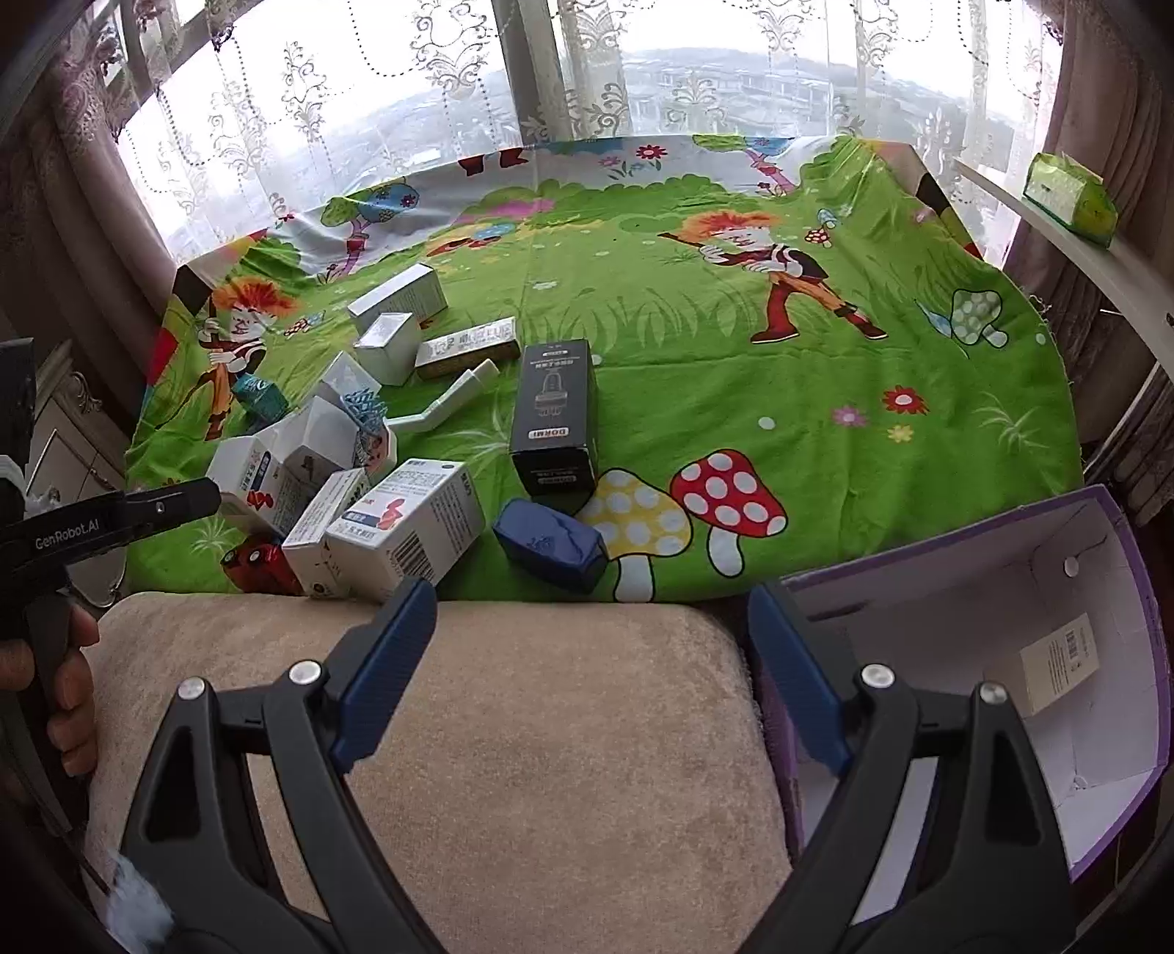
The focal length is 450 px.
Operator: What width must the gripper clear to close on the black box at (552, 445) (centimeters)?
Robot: 4.1cm
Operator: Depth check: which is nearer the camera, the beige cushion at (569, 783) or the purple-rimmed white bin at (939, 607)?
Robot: the beige cushion
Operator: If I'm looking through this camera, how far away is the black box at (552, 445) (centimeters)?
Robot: 21.3cm
